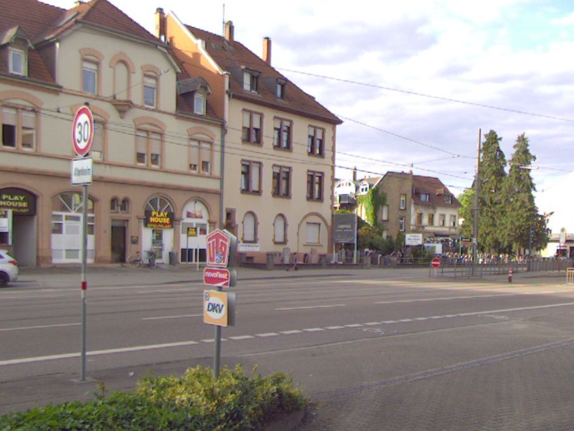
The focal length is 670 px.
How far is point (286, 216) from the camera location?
165ft

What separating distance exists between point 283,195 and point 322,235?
18.4 ft

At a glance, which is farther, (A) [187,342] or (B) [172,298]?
(B) [172,298]

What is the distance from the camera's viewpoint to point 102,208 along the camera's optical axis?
1515 inches

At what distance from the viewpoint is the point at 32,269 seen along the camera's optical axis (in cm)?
3168

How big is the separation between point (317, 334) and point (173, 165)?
30.4m

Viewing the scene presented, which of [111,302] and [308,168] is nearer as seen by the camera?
[111,302]

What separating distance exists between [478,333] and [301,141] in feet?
127

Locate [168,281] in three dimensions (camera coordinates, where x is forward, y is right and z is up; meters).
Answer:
(27.61, -4.90, -2.66)

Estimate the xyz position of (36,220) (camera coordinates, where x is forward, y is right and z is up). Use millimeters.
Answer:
(35581, -13149, -271)

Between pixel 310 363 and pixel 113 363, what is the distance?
2.84 m

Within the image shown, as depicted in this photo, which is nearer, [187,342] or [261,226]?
[187,342]

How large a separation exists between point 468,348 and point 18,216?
3112 cm

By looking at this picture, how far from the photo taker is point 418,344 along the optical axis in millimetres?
11938

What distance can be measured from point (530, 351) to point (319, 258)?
3733 cm

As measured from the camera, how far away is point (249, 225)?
4755 cm

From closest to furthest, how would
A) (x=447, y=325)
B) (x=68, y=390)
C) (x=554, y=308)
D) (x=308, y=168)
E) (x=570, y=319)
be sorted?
(x=68, y=390), (x=447, y=325), (x=570, y=319), (x=554, y=308), (x=308, y=168)

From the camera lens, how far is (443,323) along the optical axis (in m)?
15.7

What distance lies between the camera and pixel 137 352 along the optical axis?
10746 millimetres

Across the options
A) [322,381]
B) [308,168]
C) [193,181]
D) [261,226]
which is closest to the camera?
[322,381]

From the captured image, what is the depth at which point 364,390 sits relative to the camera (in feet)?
26.0

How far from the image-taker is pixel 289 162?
165ft

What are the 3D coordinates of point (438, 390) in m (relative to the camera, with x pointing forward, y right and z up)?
(7.91, 1.85, -2.04)
